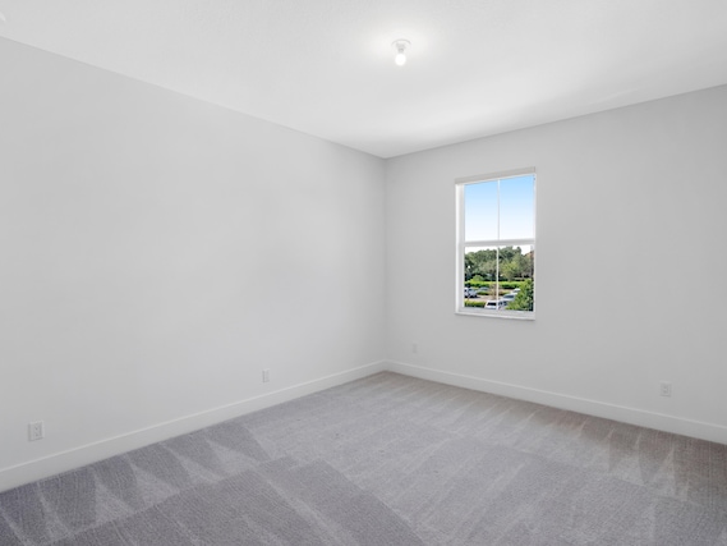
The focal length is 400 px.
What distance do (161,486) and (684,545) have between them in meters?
2.85

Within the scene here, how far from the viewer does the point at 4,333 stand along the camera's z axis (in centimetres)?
237

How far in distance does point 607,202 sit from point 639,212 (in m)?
0.26

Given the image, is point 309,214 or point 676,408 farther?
point 309,214

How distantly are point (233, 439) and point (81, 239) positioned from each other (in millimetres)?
1832

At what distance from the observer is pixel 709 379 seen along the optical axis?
314cm

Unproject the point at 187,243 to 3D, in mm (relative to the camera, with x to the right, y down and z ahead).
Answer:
(-1452, -241, 3233)

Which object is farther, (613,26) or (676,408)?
(676,408)

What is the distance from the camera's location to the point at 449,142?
4.50 metres

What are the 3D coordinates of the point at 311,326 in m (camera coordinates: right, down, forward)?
(-0.57, 0.58, 4.27)

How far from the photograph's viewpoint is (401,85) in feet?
10.0

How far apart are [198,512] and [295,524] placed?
57 cm

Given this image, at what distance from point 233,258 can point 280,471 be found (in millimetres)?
1819

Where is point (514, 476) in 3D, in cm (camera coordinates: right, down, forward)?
(97, 132, 262)

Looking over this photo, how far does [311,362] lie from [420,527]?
2368 mm

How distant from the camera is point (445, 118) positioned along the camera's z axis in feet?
12.3

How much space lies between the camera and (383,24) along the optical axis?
7.51 feet

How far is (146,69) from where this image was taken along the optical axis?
2783 millimetres

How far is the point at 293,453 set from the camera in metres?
2.89

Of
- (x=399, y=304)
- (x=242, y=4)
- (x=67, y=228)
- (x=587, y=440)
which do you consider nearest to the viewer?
(x=242, y=4)

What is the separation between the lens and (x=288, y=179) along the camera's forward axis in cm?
401

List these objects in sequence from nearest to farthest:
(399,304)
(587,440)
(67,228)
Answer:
(67,228), (587,440), (399,304)

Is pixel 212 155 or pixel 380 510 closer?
pixel 380 510
